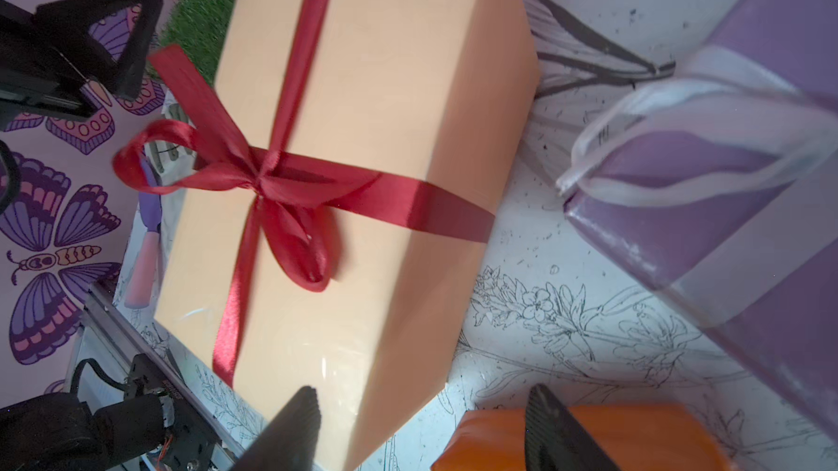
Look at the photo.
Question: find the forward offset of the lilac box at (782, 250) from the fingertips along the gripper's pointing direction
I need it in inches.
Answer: 1.6

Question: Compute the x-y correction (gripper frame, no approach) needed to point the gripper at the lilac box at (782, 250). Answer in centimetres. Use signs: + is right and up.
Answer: [+13.6, +2.6]

